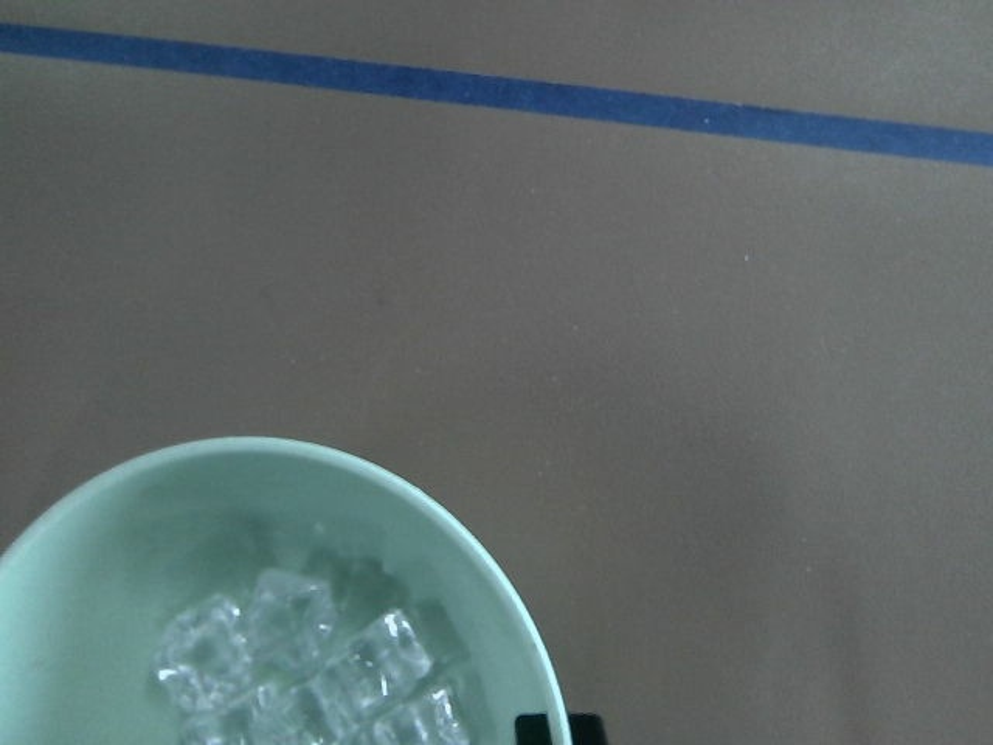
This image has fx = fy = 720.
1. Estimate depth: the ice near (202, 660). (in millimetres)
186 mm
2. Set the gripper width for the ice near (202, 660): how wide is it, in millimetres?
24 mm
